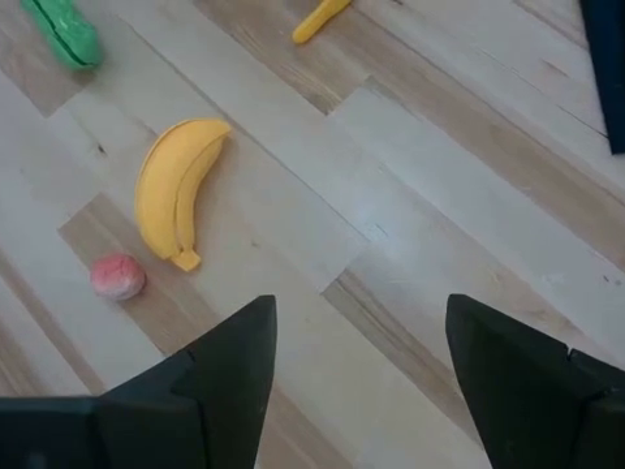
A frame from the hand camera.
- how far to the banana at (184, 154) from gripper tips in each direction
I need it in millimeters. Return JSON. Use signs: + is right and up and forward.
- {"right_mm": -93, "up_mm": 14, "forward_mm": 155}
